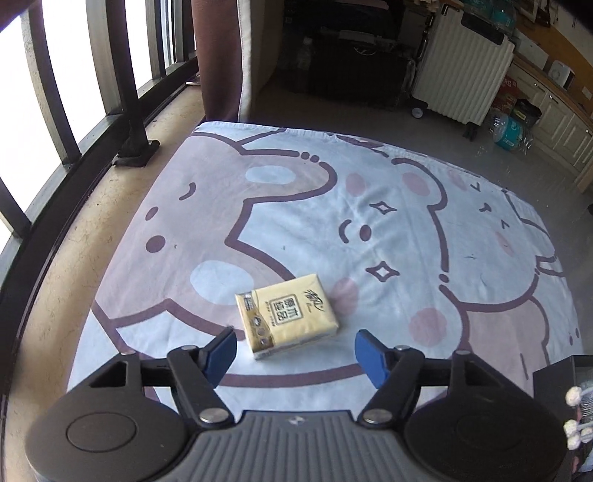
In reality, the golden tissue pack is 72 millimeters wide.
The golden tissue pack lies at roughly 221 millimeters from the camera.
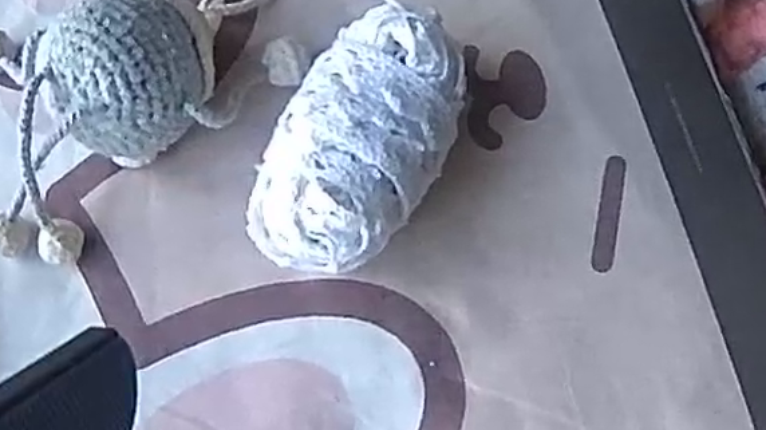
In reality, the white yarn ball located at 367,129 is 46 millimeters wide.
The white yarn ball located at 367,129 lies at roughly 273 millimeters from the camera.
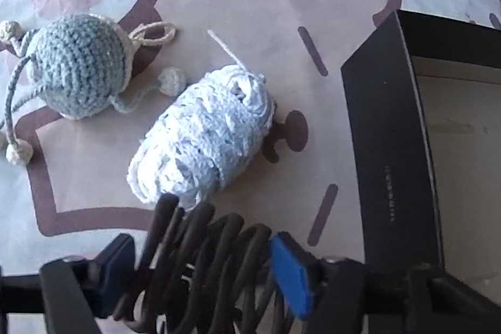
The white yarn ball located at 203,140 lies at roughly 178 millimeters from the camera.
